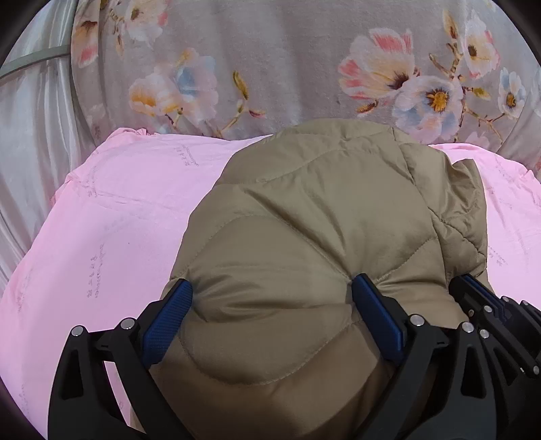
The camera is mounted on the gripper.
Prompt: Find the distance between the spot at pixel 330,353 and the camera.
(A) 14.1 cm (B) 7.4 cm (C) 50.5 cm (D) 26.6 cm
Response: B

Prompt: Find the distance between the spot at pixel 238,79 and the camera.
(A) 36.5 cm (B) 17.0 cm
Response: A

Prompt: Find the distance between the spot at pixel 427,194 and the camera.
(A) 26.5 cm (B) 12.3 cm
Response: B

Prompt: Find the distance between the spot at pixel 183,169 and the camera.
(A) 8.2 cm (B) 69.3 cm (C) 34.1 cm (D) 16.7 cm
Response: C

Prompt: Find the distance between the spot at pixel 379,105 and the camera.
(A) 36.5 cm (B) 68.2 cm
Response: A

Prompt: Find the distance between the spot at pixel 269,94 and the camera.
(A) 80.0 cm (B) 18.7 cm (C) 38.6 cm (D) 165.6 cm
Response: C

